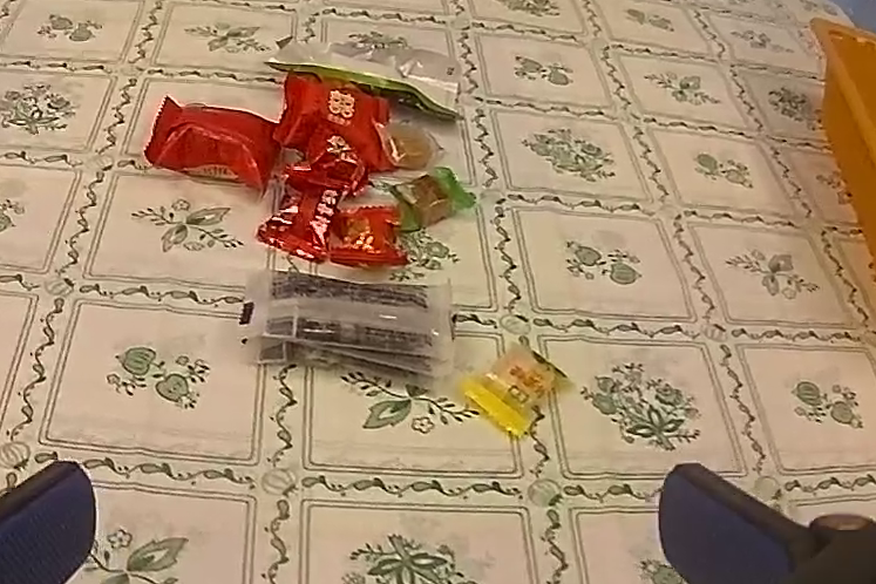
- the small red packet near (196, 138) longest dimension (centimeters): 6.2
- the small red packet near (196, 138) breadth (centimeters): 3.6
